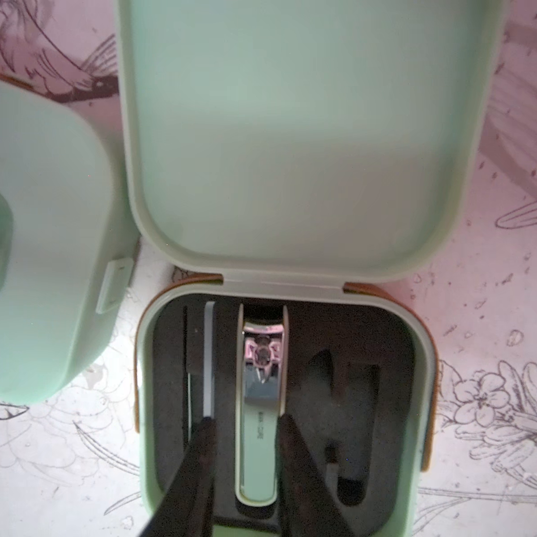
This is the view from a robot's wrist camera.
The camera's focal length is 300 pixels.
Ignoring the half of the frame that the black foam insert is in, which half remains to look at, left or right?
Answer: left
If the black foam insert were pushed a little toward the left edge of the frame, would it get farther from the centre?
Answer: no
